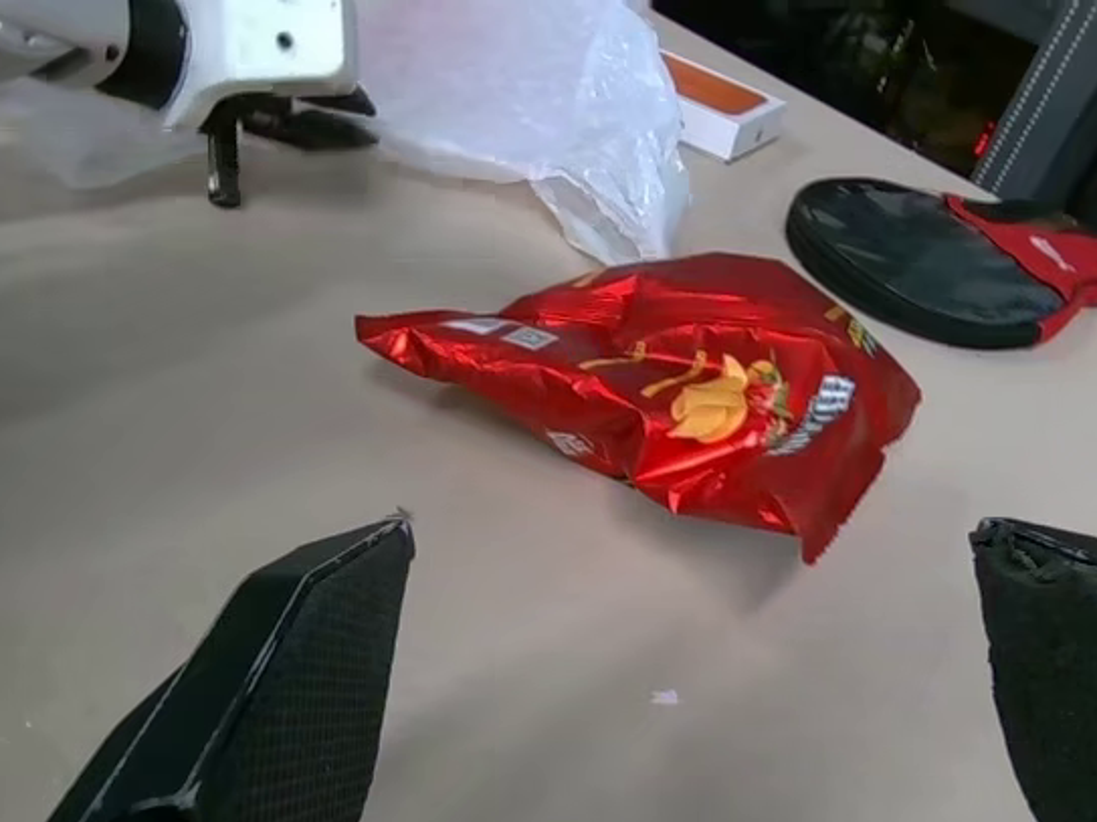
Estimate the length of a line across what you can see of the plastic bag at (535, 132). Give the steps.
True size ~ 16.5 cm
Edges: (378, 132), (679, 132)
Size in pixels = 679 - 378 = 301 px
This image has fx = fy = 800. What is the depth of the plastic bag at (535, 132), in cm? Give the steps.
Distance = focal length * true size / size in pixels = 800 * 16.5 / 301 = 43.9 cm
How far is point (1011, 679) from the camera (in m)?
0.089
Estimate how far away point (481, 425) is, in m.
0.301
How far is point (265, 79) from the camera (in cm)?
29.9
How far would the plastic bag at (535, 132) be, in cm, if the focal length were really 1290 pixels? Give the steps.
Distance = focal length * true size / size in pixels = 1290 * 16.5 / 301 = 70.7 cm
